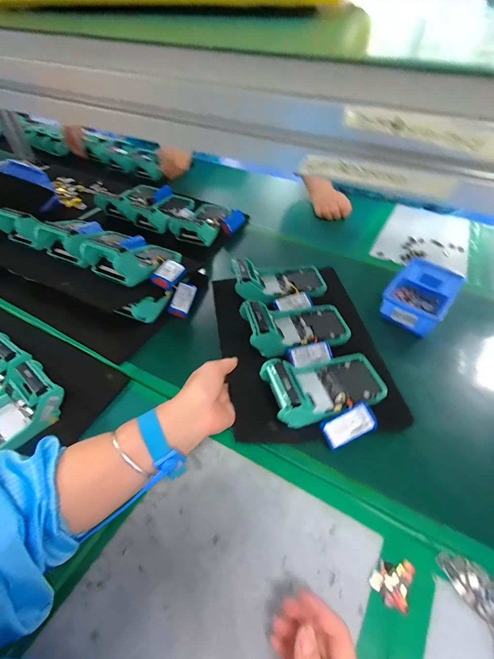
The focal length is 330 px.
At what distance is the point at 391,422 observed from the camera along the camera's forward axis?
18.16 inches

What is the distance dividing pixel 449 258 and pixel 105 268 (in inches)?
28.06

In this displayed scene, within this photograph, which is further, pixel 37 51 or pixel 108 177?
pixel 108 177

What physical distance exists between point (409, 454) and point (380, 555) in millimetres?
236

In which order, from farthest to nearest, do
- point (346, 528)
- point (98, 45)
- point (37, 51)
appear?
point (346, 528) → point (37, 51) → point (98, 45)

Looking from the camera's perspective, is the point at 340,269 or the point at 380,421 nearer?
the point at 380,421

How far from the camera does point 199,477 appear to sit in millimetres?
415

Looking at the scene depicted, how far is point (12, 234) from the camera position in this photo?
1.979 feet

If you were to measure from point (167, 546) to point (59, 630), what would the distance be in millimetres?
114

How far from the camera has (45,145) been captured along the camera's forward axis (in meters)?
1.139

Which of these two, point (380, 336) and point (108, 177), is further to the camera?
point (108, 177)

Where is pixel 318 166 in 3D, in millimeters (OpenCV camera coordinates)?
(43, -97, 196)

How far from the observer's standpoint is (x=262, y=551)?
0.362 metres

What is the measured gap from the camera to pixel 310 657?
255 millimetres

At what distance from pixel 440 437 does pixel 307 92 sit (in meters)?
0.561

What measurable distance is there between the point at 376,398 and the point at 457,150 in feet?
1.166

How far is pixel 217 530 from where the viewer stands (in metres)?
0.374

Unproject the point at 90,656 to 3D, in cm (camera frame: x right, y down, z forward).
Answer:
(-14.5, 30.4, 30.5)

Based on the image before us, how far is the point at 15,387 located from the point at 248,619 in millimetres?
403

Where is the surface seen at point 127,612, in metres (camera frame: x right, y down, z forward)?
(-0.120, 0.284, 0.329)

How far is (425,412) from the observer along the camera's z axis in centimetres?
57.5

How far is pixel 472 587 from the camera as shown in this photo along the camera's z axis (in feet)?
1.124

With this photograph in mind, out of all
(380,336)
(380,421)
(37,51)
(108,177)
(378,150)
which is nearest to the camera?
(378,150)
